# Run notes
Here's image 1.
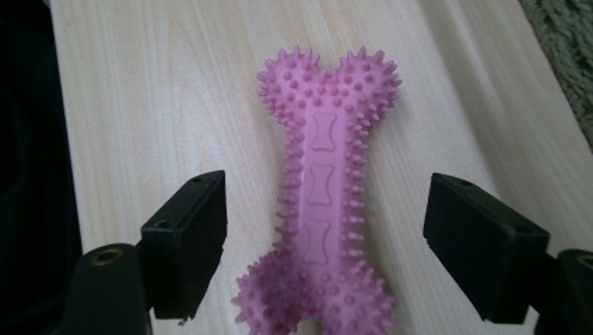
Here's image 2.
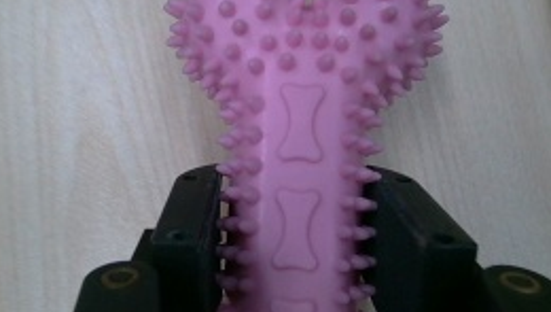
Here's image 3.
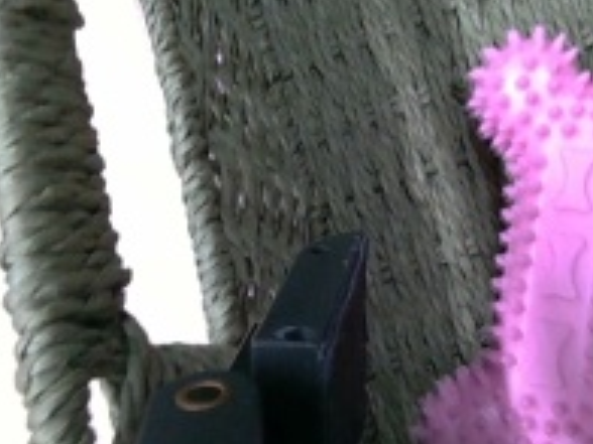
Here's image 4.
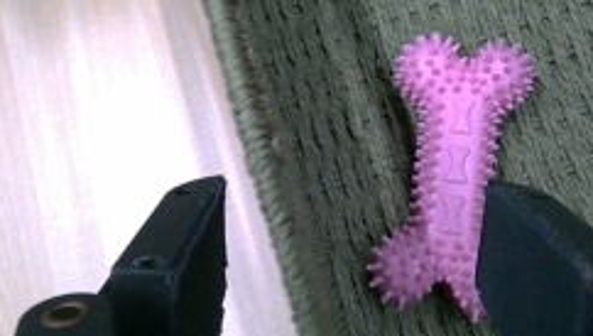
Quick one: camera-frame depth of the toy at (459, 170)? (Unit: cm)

Roughly 21.0 cm from the viewpoint.

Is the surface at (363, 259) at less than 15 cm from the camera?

no

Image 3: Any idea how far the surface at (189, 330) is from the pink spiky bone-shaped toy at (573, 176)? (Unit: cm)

Approximately 13.2 cm.

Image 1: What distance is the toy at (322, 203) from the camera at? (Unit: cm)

Maybe 11.2 cm.

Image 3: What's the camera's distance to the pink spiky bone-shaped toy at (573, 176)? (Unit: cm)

Approximately 13.8 cm.

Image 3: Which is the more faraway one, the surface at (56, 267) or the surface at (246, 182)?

The surface at (246, 182) is farther.

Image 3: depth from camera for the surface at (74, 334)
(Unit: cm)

Estimated at 8.6 cm.

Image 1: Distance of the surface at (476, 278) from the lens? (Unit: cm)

Maybe 7.5 cm.

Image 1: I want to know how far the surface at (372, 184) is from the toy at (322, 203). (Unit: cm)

Somewhere around 3.8 cm.

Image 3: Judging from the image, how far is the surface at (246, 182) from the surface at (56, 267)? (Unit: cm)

Close to 6.8 cm.

